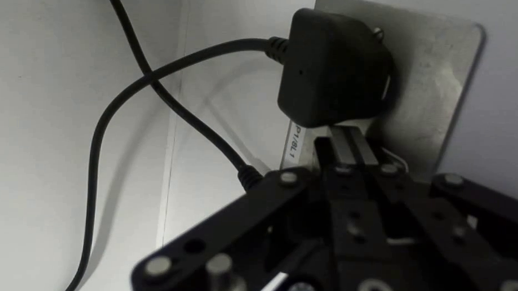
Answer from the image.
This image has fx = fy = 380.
Which border of the frame, right or left, lies furthest from the silvery metal wall socket @ 432,41?
left
When the blocky black plug @ 338,66 and the silvery metal wall socket @ 432,41 are slid together sideways, which edge of the blocky black plug @ 338,66 makes contact, left or right?
right
